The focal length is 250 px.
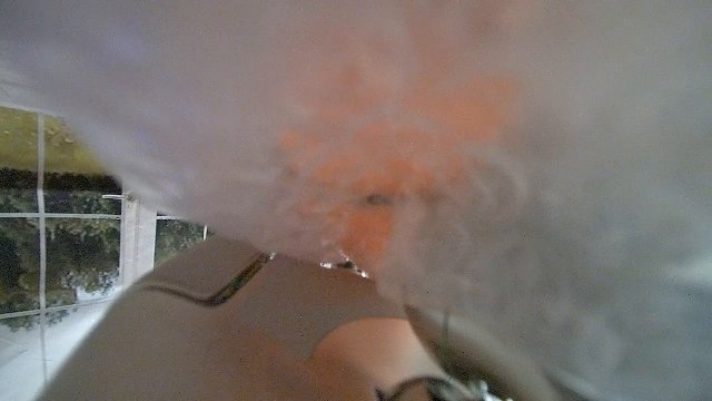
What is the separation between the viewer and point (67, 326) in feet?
1.20
